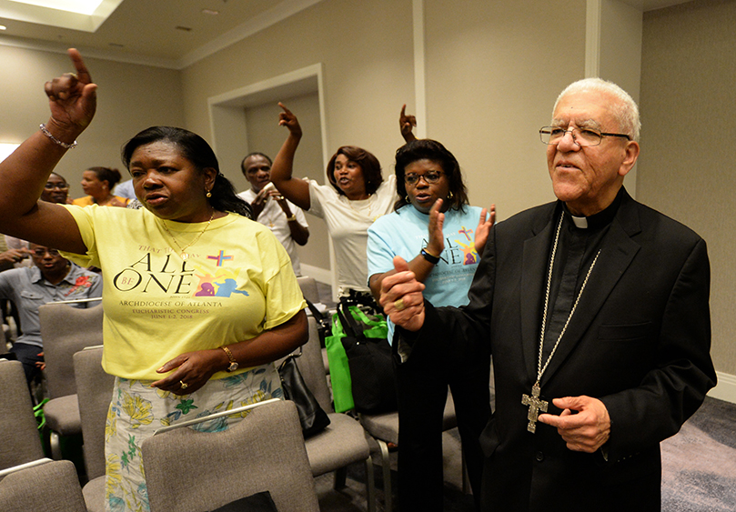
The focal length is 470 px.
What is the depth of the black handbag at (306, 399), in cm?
190.0
